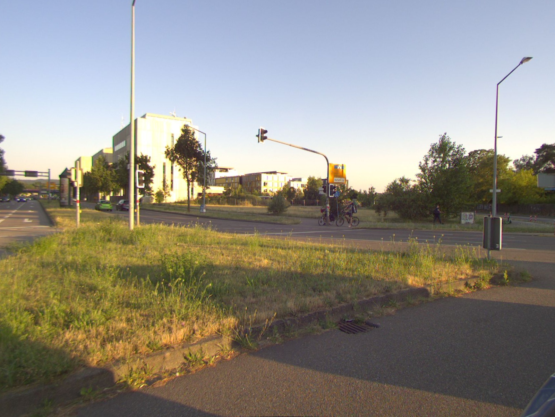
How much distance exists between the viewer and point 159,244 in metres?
9.12

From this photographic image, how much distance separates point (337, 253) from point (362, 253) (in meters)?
1.21

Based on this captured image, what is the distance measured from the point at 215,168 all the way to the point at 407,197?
24782 millimetres

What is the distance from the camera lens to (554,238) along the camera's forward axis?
16.7 meters

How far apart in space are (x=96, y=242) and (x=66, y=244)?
83cm

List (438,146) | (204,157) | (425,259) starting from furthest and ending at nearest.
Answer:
(204,157) → (438,146) → (425,259)

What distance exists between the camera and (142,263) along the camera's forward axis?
23.1ft

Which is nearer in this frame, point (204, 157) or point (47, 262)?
point (47, 262)

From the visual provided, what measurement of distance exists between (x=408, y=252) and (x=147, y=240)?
7.41m

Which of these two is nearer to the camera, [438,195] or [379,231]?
[379,231]

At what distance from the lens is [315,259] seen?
25.3 ft

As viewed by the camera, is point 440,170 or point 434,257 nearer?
point 434,257

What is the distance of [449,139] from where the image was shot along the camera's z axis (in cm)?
3074

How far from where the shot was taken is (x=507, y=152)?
245ft

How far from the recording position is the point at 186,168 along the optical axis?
45.5 m

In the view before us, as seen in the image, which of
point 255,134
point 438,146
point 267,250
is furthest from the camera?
point 438,146

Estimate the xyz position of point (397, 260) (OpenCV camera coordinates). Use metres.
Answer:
(2.50, 1.05, 7.14)

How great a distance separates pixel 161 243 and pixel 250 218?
2104cm

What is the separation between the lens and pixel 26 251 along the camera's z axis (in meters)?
8.17

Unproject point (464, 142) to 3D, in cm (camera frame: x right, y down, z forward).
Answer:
(1649, -559, 2986)

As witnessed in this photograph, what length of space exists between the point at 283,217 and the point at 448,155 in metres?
15.6

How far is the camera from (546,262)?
29.7 feet

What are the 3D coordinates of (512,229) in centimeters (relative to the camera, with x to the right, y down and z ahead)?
(1496, 130, 2159)
